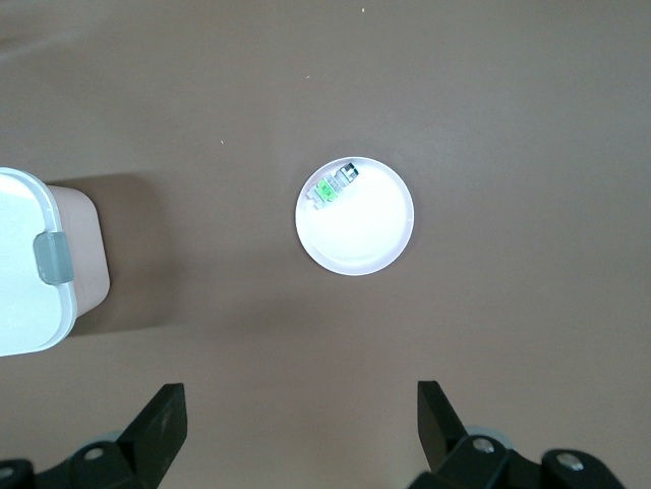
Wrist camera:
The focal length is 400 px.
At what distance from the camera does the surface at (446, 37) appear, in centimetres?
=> 59.4 cm, roughly.
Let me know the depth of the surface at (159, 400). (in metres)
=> I'd say 0.134 m.
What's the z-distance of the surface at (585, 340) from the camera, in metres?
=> The camera is 0.644 m from the surface at (585, 340).
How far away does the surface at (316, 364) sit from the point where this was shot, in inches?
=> Around 26.0 in.
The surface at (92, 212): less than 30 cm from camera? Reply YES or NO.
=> NO
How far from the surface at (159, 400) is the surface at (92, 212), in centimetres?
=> It's about 58.1 cm.
